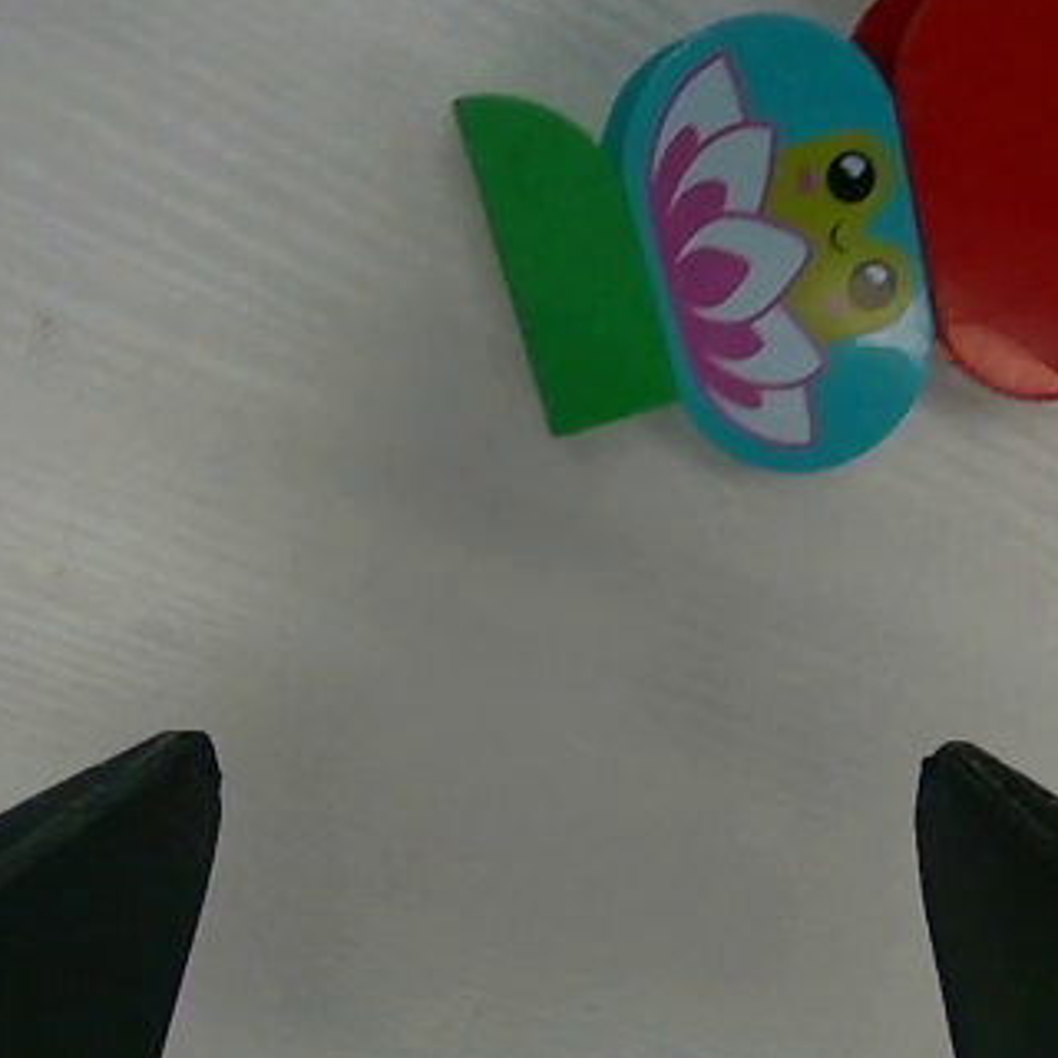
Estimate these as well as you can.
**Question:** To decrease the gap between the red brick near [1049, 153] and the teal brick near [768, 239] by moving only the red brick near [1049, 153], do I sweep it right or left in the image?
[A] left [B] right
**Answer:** A

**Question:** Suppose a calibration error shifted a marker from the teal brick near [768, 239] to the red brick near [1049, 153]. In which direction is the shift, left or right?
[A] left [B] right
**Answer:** B

